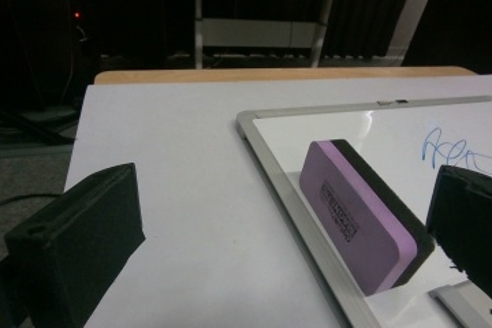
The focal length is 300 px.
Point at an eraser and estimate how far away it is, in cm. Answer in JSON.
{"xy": [381, 238], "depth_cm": 17.0}
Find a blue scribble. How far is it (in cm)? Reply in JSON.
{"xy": [451, 153], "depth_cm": 33.8}
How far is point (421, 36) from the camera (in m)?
1.547
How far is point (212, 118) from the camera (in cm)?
35.2
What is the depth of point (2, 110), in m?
1.157
